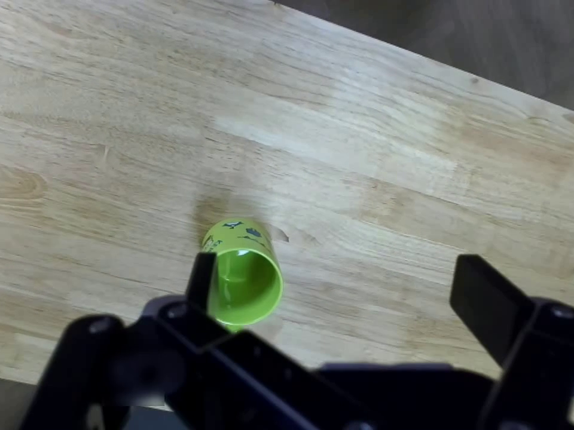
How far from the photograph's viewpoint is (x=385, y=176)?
515mm

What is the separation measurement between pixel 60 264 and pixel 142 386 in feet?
1.448

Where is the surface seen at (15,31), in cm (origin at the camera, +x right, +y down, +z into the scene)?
(-26.4, -18.0, 41.2)

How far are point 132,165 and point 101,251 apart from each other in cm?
10.9

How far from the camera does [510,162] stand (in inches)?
20.94

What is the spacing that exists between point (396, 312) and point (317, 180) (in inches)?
8.24

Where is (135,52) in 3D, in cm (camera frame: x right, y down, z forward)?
(-15.3, -16.4, 43.4)

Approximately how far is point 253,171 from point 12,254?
29.1 centimetres

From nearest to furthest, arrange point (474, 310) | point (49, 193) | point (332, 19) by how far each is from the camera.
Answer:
point (474, 310)
point (49, 193)
point (332, 19)

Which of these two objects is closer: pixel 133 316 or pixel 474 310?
pixel 474 310

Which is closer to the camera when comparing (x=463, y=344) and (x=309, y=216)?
(x=309, y=216)

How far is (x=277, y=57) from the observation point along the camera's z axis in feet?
1.496

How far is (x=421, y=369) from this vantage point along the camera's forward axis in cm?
9.9

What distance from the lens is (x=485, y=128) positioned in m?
0.514

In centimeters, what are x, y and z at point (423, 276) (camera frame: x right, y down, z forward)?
(17.0, 7.7, 56.4)

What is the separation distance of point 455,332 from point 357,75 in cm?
36.3

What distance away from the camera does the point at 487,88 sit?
499 mm

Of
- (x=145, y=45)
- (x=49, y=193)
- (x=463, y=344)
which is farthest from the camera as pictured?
(x=463, y=344)

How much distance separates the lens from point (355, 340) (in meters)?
0.581

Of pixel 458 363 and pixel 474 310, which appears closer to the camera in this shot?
pixel 474 310

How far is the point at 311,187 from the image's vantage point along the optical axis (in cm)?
50.5

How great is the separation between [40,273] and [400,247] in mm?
429

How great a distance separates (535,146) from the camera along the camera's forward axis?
529 mm
